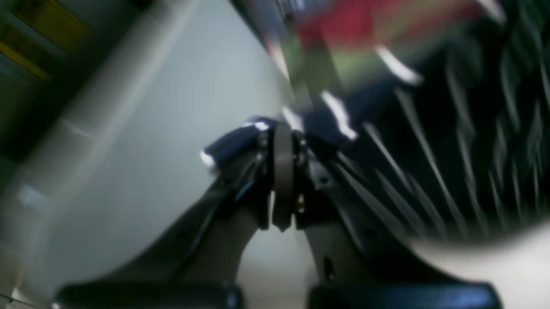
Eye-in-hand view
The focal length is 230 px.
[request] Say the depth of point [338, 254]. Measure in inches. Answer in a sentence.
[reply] Seen from the camera, point [338, 254] lies at a depth of 3 in.
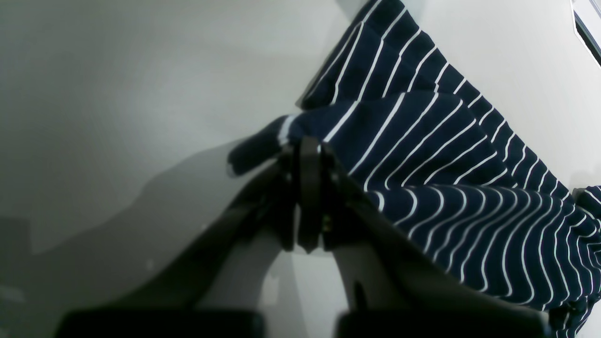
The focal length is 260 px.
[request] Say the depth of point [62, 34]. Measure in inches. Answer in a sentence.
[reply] Seen from the camera, point [62, 34] lies at a depth of 6 in.
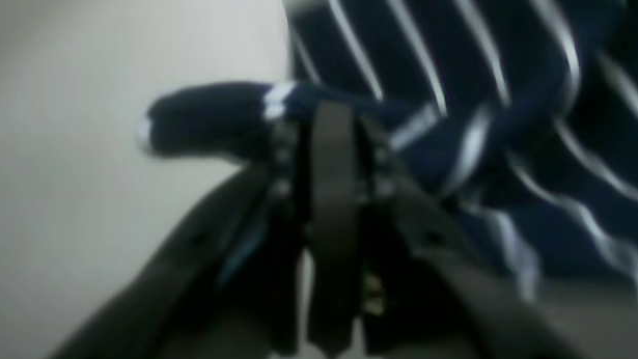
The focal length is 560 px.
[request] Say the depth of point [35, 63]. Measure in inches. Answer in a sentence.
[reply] Seen from the camera, point [35, 63] lies at a depth of 14 in.
